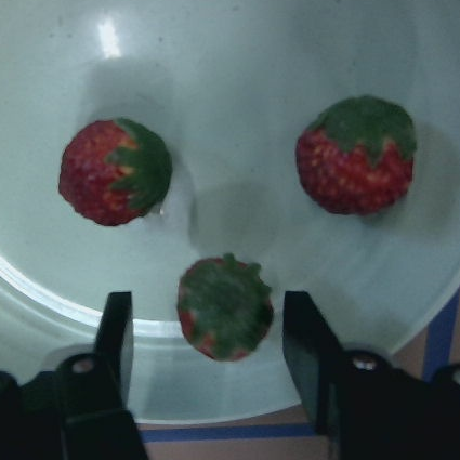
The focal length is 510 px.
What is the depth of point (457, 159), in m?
0.142
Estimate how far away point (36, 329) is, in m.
0.195
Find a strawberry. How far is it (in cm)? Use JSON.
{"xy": [355, 152], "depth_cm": 12.9}
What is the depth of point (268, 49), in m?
0.139
